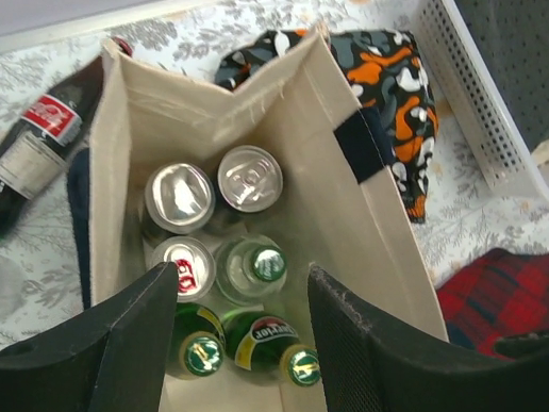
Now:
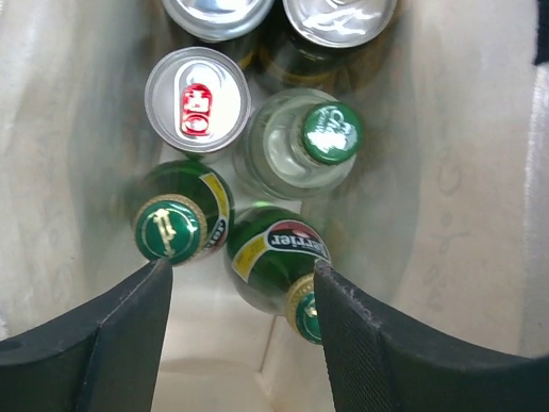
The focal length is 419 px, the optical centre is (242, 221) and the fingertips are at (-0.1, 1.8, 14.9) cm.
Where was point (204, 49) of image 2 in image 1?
[179, 237]
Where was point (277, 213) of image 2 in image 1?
[250, 315]
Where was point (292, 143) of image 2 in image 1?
[246, 271]
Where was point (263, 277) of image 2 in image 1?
[260, 361]
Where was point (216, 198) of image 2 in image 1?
[211, 321]
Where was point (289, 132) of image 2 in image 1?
[243, 266]
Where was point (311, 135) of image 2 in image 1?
[256, 264]
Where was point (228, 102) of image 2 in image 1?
[200, 265]
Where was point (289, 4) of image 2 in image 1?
[226, 195]
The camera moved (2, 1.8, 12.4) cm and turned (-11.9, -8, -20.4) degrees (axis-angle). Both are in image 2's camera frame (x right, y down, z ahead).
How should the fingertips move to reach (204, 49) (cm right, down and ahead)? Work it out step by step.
Match in image 1: (179, 237)
Lens distortion: small
Corrected for the turn = (179, 237) rotated by (11.9, 8, 20.4) degrees = (250, 138)
Shift in y = 138 - 49 = 89 px
Pixels from centre = 138 - 221 = -83 px
Depth = (focal length * move down - pixels from centre * move ahead) / shift = (419 * 1.8 - (-83) * 12.4) / 89 = (754.2 - (-1029.2)) / 89 = 1783.4 / 89 = 20.0 cm
Right of the camera = (x - centre x) * depth / focal length = (204 - 242) * 20.0 / 419 = -1.8 cm
Down from the camera = (y - centre y) * depth / focal length = (49 - 221) * 20.0 / 419 = -8.2 cm
From the fingertips = (right, down, depth) - fingertips = (-1.8, -8.2, 20.0) - (-0.1, 1.8, 14.9) = (-1.7, -10.0, 5.1) cm
Would the fingertips close on that exact spot? no
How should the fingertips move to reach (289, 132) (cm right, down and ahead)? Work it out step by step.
Match in image 1: (243, 266)
Lens distortion: small
Corrected for the turn = (243, 266) rotated by (11.9, 8, 20.4) degrees = (300, 188)
Shift in y = 188 - 132 = 56 px
Pixels from centre = 188 - 221 = -33 px
Depth = (focal length * move down - pixels from centre * move ahead) / shift = (419 * 1.8 - (-33) * 12.4) / 56 = (754.2 - (-409.2)) / 56 = 1163.4 / 56 = 20.8 cm
Right of the camera = (x - centre x) * depth / focal length = (289 - 242) * 20.8 / 419 = 2.3 cm
Down from the camera = (y - centre y) * depth / focal length = (132 - 221) * 20.8 / 419 = -4.4 cm
From the fingertips = (right, down, depth) - fingertips = (2.3, -4.4, 20.8) - (-0.1, 1.8, 14.9) = (2.4, -6.2, 5.9) cm
Would the fingertips close on that exact spot? no
